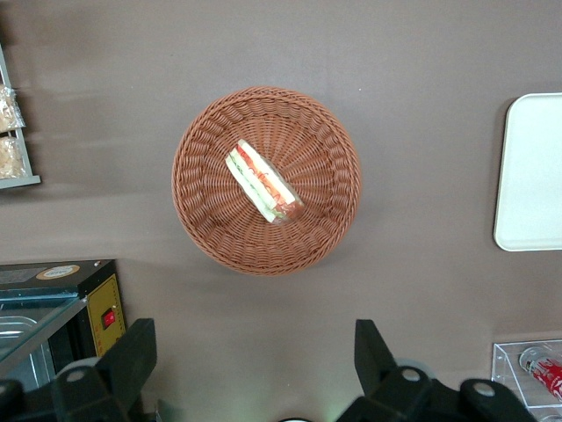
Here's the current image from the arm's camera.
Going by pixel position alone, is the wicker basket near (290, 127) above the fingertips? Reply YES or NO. YES
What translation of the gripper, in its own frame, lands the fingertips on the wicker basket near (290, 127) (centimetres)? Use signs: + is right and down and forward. +2.5, -12.7, +40.7
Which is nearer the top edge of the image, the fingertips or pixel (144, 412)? the fingertips
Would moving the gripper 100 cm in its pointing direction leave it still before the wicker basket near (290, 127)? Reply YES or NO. NO
